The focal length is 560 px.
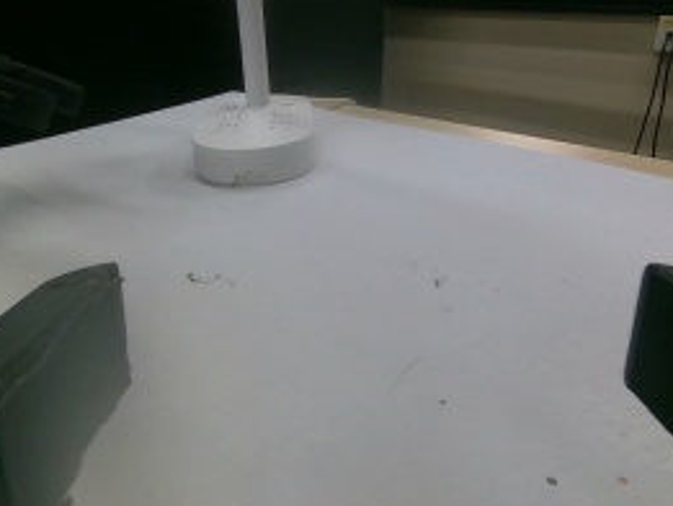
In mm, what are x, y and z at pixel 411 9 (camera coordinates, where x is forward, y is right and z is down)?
(1699, 226, -741)

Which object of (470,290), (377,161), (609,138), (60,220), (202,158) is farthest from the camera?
(609,138)

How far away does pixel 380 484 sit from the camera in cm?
18.1

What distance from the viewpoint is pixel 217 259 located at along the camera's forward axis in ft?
1.050

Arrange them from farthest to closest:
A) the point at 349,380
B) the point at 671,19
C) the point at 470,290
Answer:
the point at 671,19 → the point at 470,290 → the point at 349,380

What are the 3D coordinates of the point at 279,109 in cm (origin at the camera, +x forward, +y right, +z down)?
(50.4, -5.1, -12.9)

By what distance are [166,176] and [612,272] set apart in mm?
327

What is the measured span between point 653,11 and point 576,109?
27.8 cm

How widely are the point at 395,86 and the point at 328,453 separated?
69.61 inches

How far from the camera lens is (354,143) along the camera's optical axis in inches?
19.88

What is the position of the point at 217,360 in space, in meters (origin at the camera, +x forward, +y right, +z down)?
(0.239, -0.051, 0.046)

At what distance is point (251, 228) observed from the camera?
1.159 ft

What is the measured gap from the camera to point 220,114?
49.4 cm

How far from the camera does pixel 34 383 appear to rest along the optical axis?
6.4 cm

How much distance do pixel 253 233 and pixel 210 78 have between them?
0.645 meters

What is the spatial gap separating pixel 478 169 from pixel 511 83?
1.269 meters

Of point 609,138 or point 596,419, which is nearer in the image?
point 596,419

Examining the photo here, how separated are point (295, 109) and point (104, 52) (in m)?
0.435

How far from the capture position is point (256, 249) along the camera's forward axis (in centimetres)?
32.9

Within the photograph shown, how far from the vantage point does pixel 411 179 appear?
418mm

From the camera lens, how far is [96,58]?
2.549 feet

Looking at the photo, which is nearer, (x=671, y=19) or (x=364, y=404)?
(x=364, y=404)

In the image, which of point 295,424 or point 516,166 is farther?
point 516,166
